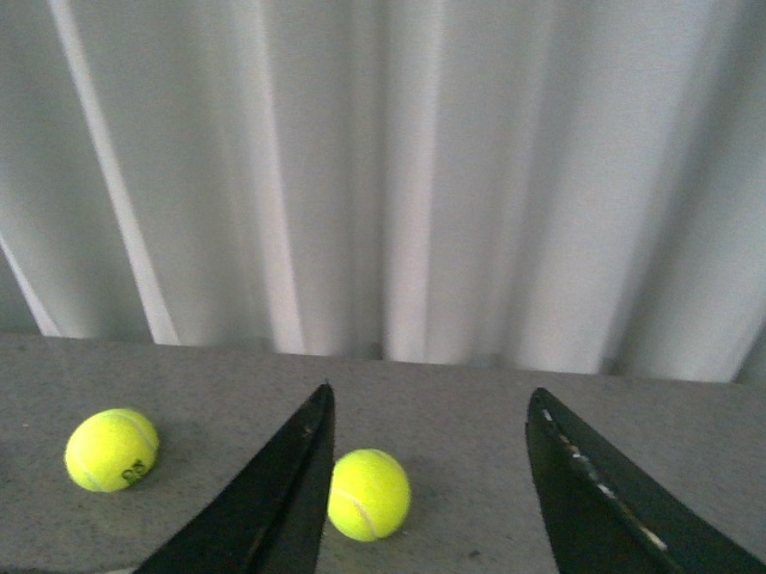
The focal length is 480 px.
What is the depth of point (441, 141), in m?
0.41
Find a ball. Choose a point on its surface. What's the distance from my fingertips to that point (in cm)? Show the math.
Where the fingertips would meet: pixel (420, 399), depth ~ 10.0 cm
Ball: pixel (371, 495), depth ~ 35.4 cm
Forward = object depth - fingertip depth = 35.4 - 10.0 = 25.4 cm
Right of the fingertips ~ -1.7 cm
Down from the fingertips ~ 12.9 cm
Total distance = sqrt(forward**2 + right**2 + down**2) = sqrt(25.4**2 + (-1.7)**2 + 12.9**2) = 28.5 cm
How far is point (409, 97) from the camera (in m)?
0.41
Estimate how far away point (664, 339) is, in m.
0.55
